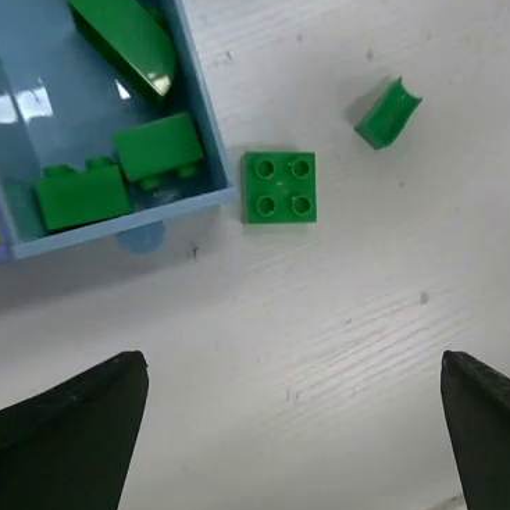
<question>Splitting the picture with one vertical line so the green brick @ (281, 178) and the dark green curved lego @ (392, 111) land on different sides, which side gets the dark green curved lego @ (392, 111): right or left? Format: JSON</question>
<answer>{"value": "right"}</answer>
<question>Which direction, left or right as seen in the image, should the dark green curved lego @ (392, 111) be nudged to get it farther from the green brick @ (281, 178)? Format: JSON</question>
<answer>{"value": "right"}</answer>
